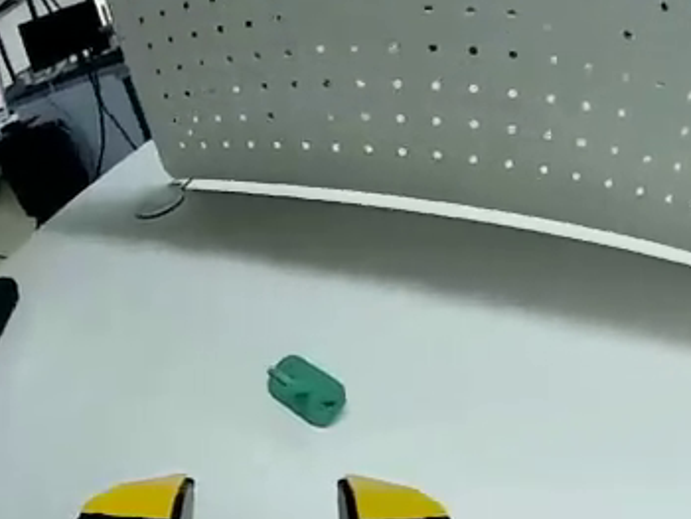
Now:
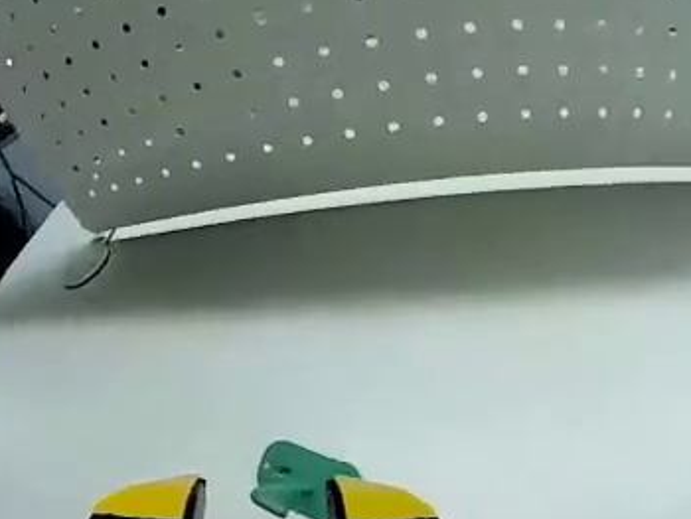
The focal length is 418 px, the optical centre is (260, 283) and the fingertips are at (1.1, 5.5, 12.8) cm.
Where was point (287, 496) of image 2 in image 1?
[289, 395]
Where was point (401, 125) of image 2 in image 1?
[443, 155]
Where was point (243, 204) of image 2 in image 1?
[306, 186]
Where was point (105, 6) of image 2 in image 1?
[235, 1]
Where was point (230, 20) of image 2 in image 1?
[330, 41]
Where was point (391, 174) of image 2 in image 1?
[428, 192]
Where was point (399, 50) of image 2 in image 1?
[454, 97]
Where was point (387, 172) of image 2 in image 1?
[426, 190]
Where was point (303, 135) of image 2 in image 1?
[366, 143]
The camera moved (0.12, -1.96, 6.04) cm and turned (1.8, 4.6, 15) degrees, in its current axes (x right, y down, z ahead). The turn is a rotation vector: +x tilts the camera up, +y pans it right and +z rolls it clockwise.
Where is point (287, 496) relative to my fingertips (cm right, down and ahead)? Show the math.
Same point in image 1: (289, 395)
Lens distortion: too large to triangulate
Estimated depth ≈ 14.1 cm
Right of the camera ≈ 1.0 cm
Down from the camera ≈ 7.9 cm
Offset = (right, down, depth) − fingertips = (1.0, 7.9, 14.1) − (1.1, 5.5, 12.8) = (-0.1, 2.4, 1.3) cm
Is that point where the fingertips would close? no
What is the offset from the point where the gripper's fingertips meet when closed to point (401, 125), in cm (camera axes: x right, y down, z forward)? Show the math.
Same point in image 1: (443, 155)
Lens distortion: too large to triangulate
Estimated depth ≈ 21.2 cm
Right of the camera ≈ 7.9 cm
Down from the camera ≈ -8.8 cm
Offset = (right, down, depth) − fingertips = (7.9, -8.8, 21.2) − (1.1, 5.5, 12.8) = (6.8, -14.3, 8.4) cm
Is that point where the fingertips would close? no
